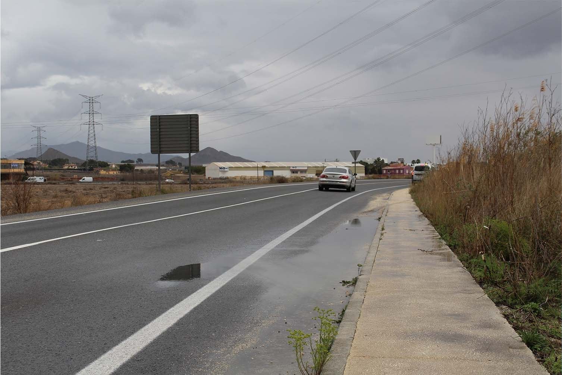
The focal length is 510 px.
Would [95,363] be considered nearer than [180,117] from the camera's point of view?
Yes

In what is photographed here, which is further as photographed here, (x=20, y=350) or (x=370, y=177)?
(x=370, y=177)

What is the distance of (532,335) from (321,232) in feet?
27.6

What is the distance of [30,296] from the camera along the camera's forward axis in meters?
6.27

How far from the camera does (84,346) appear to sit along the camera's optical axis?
4.60 m

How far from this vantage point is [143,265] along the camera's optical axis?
27.2ft

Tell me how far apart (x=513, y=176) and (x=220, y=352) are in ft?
21.4

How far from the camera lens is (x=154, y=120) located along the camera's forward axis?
32.2 meters

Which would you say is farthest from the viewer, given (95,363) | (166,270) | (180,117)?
(180,117)

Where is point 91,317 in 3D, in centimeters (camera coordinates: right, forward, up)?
(-203, 545, -139)

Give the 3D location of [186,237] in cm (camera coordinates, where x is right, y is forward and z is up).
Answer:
(-214, 1149, -113)

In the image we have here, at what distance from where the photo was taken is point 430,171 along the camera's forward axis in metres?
23.3

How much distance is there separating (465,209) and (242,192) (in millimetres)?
18986

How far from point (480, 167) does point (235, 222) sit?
6866mm

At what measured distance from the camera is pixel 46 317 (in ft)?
17.9

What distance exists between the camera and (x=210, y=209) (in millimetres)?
18328

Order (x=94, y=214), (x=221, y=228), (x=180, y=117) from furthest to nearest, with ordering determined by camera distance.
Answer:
(x=180, y=117) > (x=94, y=214) > (x=221, y=228)

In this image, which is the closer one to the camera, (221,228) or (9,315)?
(9,315)

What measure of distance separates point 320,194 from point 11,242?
19.1m

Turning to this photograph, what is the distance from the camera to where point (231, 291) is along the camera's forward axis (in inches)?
261

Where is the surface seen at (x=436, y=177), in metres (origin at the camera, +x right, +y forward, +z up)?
(5.46, 17.78, 0.35)

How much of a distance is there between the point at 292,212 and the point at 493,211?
9.23m

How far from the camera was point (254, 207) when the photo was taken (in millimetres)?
19344
